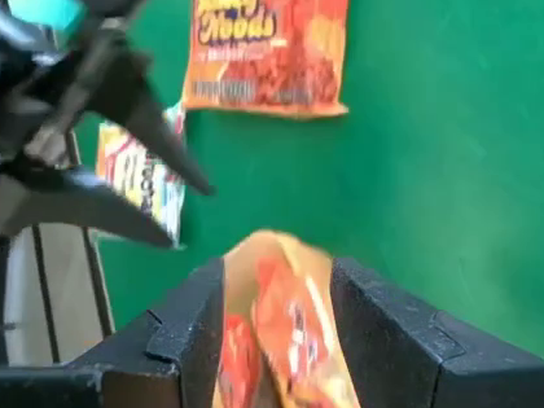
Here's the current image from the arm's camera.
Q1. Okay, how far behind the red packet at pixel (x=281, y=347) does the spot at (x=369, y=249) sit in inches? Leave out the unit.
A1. 2.8

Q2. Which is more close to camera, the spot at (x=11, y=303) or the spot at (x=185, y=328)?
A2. spot at (x=185, y=328)

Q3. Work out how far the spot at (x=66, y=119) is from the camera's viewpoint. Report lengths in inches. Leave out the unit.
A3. 7.3

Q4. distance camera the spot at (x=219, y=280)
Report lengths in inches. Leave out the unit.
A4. 3.6

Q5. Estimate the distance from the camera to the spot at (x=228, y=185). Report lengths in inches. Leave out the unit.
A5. 14.4

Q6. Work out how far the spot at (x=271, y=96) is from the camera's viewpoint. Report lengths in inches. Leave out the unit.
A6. 12.6

